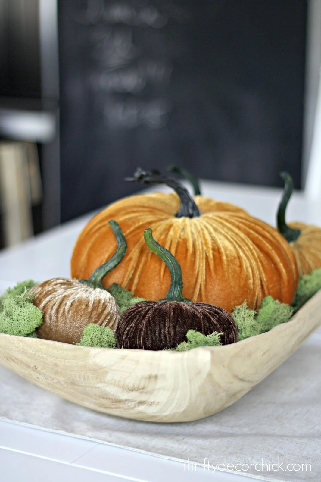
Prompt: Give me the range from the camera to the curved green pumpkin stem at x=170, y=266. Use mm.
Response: Estimated at 636 mm.

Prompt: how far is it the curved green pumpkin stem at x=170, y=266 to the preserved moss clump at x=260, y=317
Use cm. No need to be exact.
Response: Roughly 9 cm.

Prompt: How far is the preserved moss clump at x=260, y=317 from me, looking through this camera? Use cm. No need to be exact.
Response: Close to 67 cm.

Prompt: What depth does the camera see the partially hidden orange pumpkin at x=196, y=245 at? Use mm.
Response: It's about 685 mm away.

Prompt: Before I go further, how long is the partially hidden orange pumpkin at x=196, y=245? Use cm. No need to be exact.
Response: About 18 cm.

